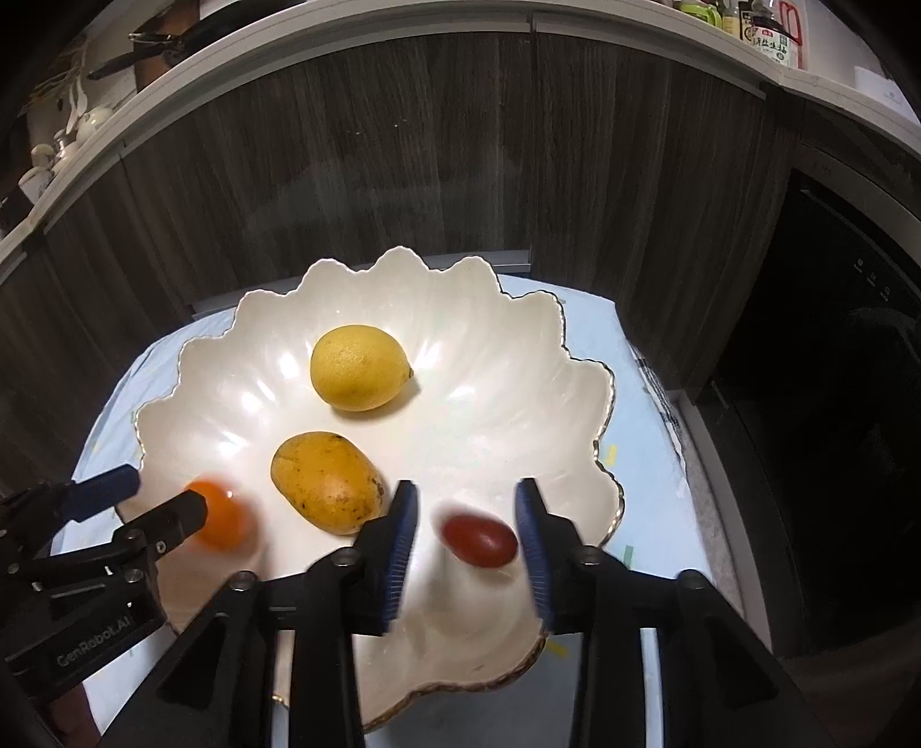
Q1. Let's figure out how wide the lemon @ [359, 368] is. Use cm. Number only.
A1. 6.0

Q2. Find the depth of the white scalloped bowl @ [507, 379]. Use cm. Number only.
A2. 21.4

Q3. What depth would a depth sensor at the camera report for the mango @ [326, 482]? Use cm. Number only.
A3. 16.1

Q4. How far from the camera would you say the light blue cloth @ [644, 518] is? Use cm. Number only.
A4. 17.0

